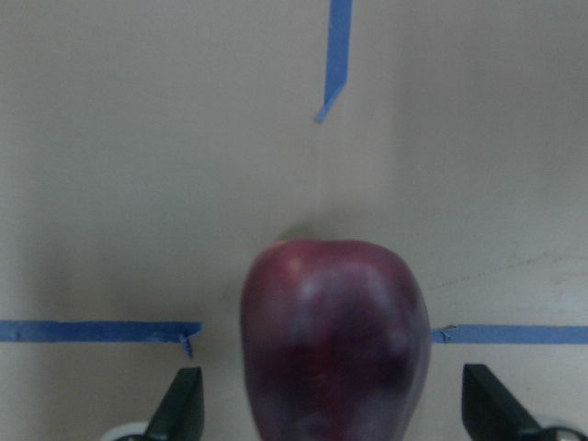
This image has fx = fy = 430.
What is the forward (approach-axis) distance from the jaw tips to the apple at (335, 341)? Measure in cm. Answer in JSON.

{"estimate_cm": 1.6}

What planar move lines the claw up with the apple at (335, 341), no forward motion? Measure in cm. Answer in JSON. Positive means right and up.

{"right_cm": 0.4, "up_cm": 0.7}

